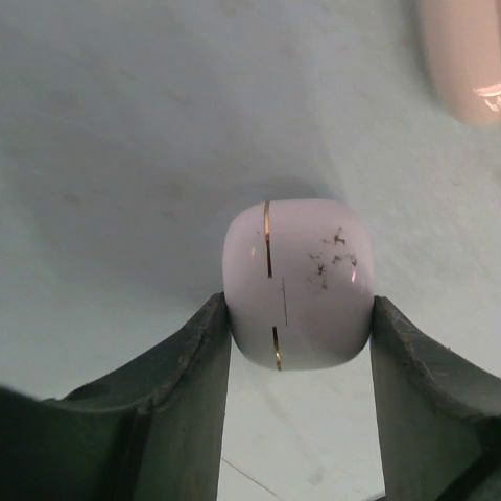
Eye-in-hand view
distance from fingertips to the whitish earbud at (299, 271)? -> 2.4 cm
